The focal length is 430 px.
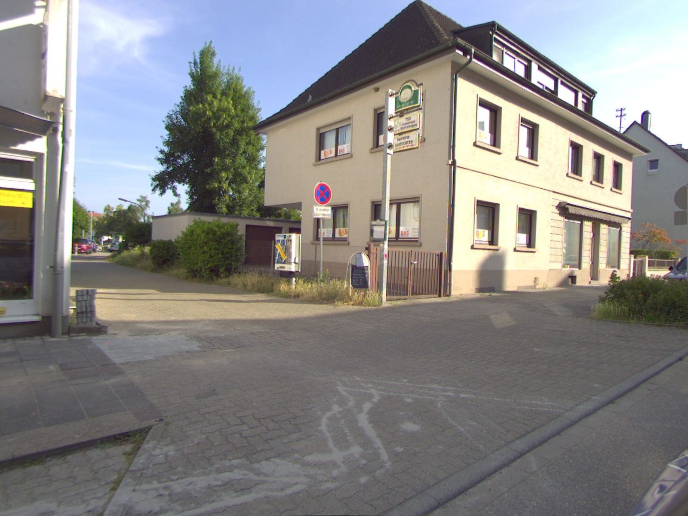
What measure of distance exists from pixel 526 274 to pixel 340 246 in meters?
6.95

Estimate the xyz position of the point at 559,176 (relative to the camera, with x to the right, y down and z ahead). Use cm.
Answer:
(875, -321, 1743)

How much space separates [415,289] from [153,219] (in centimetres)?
1827

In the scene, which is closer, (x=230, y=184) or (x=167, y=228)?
(x=167, y=228)

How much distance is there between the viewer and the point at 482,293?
13264mm

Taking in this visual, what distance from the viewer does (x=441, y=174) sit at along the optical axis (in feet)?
42.3

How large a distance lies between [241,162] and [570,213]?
21760mm

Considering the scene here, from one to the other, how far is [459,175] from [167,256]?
13.6m

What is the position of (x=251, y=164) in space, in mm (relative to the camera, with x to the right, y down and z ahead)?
(-7035, -6877, 32330)

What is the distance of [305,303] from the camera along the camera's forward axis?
10.3 m

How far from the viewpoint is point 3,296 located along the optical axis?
582cm

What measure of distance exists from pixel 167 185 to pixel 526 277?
90.0ft

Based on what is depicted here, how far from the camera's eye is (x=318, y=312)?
30.0ft

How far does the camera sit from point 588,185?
63.1 feet

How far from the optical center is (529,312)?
33.1 feet

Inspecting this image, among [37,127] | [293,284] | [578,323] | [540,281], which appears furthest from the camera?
[540,281]

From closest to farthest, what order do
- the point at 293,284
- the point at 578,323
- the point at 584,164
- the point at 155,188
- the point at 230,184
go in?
the point at 578,323 → the point at 293,284 → the point at 584,164 → the point at 230,184 → the point at 155,188

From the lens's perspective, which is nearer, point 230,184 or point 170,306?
point 170,306

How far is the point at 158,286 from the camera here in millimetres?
13159

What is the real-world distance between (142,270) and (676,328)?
64.3 ft

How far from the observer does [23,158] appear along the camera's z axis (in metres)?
5.84

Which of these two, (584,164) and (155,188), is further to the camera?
(155,188)

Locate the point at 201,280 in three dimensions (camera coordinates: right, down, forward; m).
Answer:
(-5.18, 0.79, 15.39)
